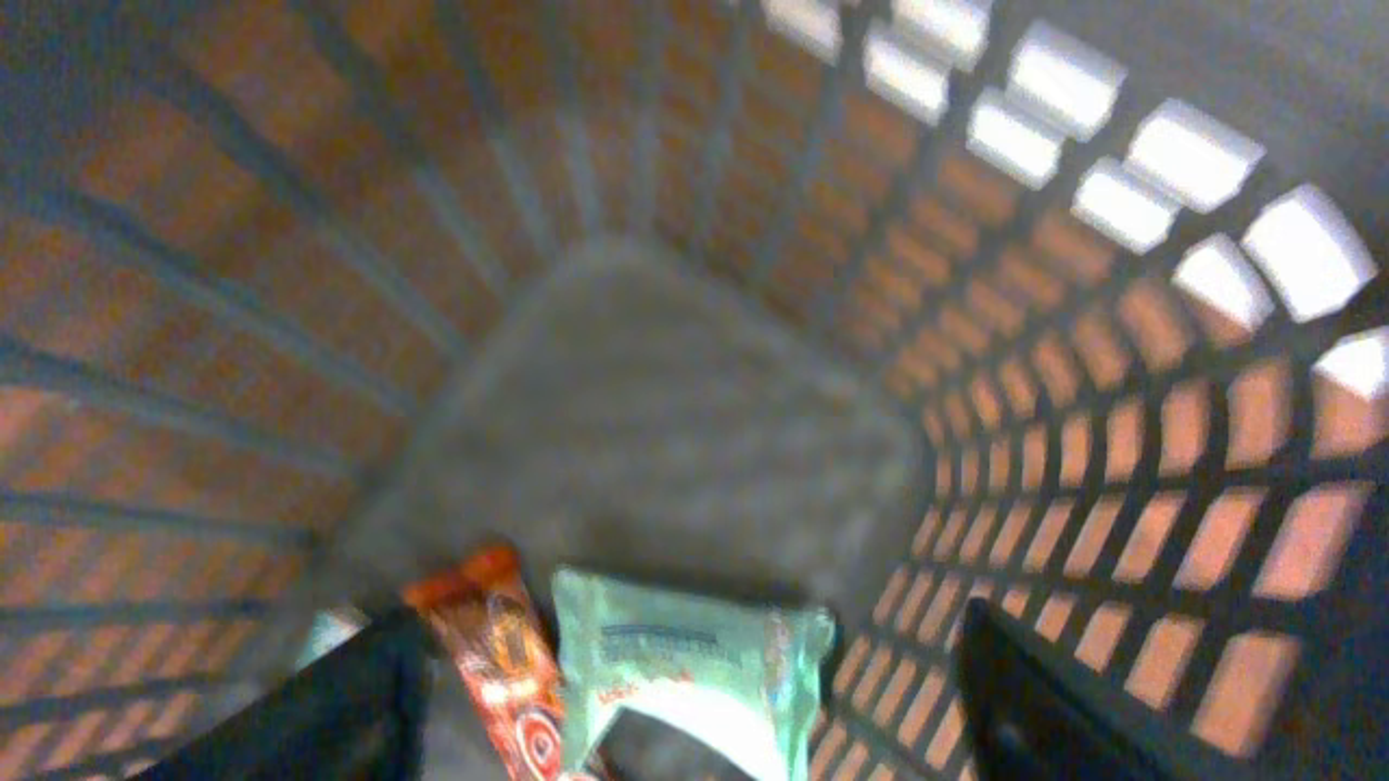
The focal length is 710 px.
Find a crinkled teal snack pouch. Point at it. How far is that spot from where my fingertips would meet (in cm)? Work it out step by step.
Where the fingertips would meet: pixel (689, 641), depth ≈ 9.5 cm
Crinkled teal snack pouch: pixel (697, 660), depth ≈ 32.2 cm
Forward = object depth - fingertip depth = 32.2 - 9.5 = 22.7 cm
Right of the fingertips ≈ 0.1 cm
Down from the fingertips ≈ 8.9 cm
Straight-line distance = √(forward² + right² + down²) = √(22.7² + 0.1² + 8.9²) = 24.4 cm
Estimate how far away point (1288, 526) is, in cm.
16.6
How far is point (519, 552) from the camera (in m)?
0.35
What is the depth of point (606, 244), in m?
0.37
